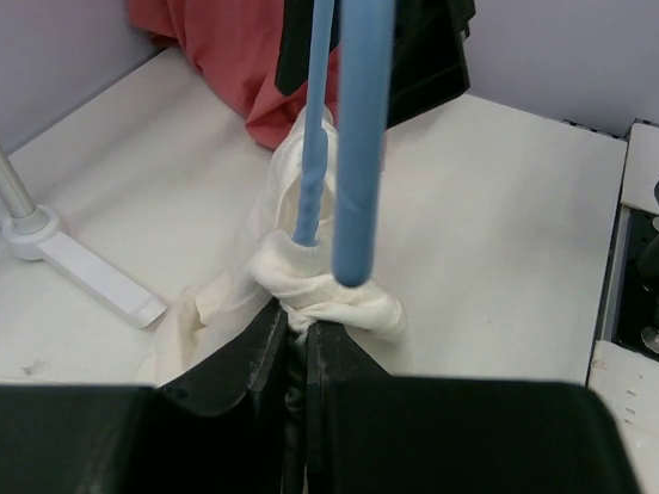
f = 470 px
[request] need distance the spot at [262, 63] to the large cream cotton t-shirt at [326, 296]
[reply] 55.4 cm
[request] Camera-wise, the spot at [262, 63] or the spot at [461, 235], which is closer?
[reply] The spot at [461, 235]
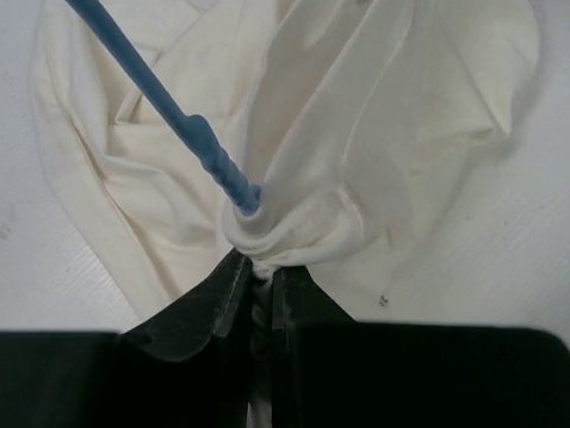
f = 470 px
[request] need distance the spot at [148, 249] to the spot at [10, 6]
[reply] 23.6 cm
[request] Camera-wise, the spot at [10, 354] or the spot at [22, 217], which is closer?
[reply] The spot at [10, 354]
